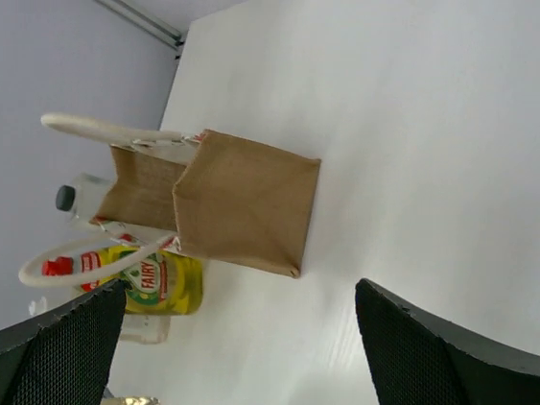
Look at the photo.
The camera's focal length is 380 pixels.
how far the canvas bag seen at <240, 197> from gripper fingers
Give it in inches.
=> 9.4 in
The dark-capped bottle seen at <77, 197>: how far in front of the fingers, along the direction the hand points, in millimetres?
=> 284 mm
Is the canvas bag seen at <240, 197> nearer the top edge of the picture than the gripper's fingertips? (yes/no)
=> yes
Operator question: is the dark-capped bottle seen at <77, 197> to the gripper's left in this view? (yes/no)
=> yes
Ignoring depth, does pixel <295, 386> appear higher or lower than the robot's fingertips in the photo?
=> lower
